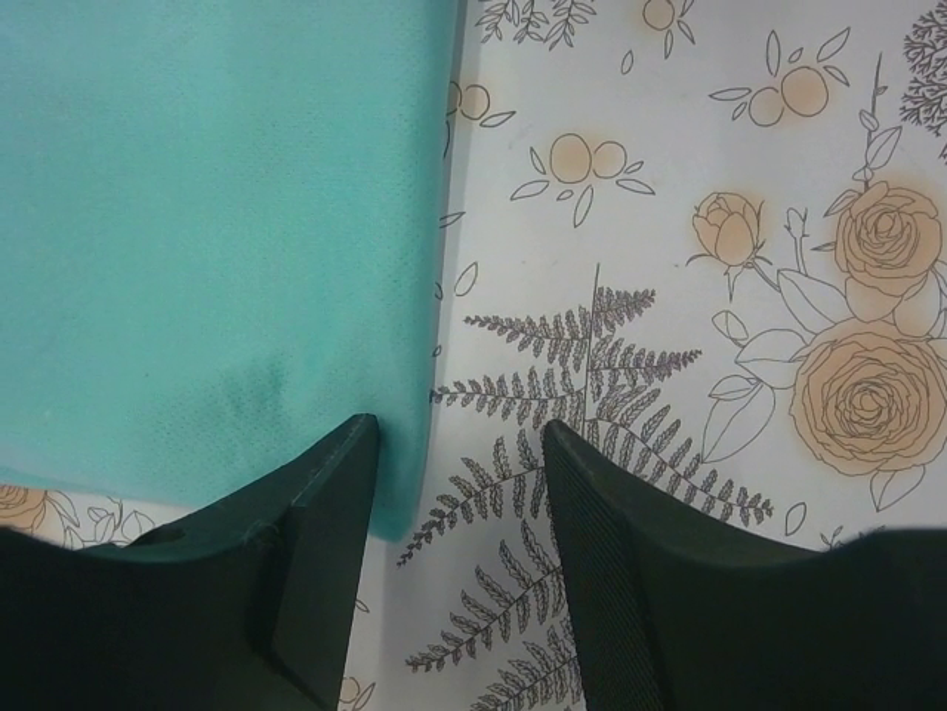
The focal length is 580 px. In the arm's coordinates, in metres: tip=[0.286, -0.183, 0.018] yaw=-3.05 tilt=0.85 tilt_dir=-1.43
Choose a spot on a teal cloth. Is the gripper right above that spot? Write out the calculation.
Teal cloth: pixel (222, 166)
Going straight down, the gripper lands at: (458, 428)
Offset right in the picture ≈ -0.064 m
Offset up in the picture ≈ 0.071 m
Picture right, in the arm's axes = (cos(yaw), sin(yaw)) = (cos(-3.05), sin(-3.05)) = (-0.996, -0.091)
Picture up, in the arm's axes = (-sin(yaw), cos(yaw)) = (0.091, -0.996)
Move = offset right · picture right + offset up · picture up = -0.064 · (-0.996, -0.091) + 0.071 · (0.091, -0.996) = (0.070, -0.065) m
Goal = tip + move = (0.286, -0.183) + (0.070, -0.065) = (0.356, -0.248) m
Distance to move = √(0.070² + (-0.065)²) = 0.096 m
Lined up (within 0.02 m)? 0.096 ≥ 0.02, so no
